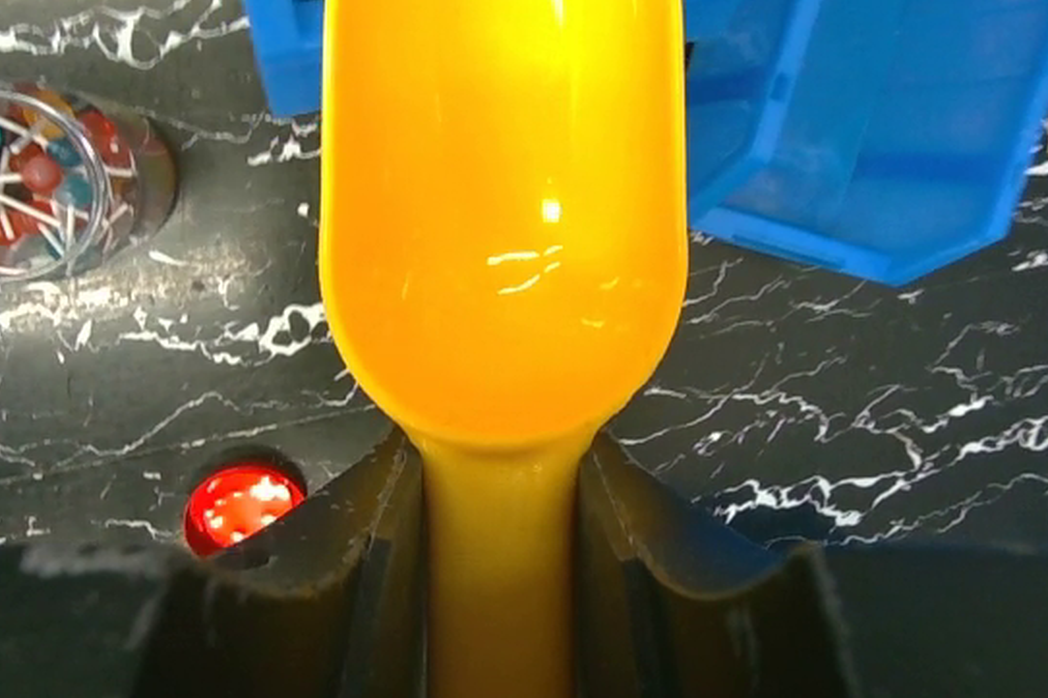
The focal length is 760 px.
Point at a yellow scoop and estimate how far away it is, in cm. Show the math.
Pixel: (503, 202)
Opposite edges: (327, 307), (679, 307)
Size in pixels = 679 - 327 = 352 px
Real size ≈ 5.4 cm
Distance = focal length · real size / size in pixels = 760 · 5.4 / 352 = 11.7 cm
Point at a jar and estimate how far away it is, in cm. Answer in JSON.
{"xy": [18, 182], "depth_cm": 28.9}
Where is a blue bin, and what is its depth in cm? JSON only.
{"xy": [869, 153], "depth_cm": 45.7}
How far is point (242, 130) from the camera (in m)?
0.379
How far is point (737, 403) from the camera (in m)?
0.485
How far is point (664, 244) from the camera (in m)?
0.117
